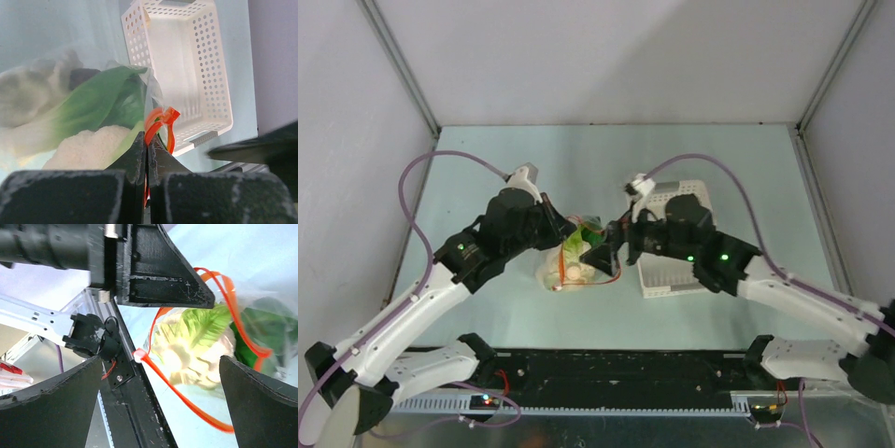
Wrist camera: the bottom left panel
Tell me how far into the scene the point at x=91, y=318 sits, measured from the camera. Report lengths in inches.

17.4 inches

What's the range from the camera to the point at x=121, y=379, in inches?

19.1 inches

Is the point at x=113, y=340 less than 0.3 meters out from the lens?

no

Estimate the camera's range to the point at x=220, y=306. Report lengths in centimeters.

20.2 centimeters

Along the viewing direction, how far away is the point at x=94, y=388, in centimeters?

13.3 centimeters

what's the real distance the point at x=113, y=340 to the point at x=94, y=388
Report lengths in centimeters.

39.1 centimeters

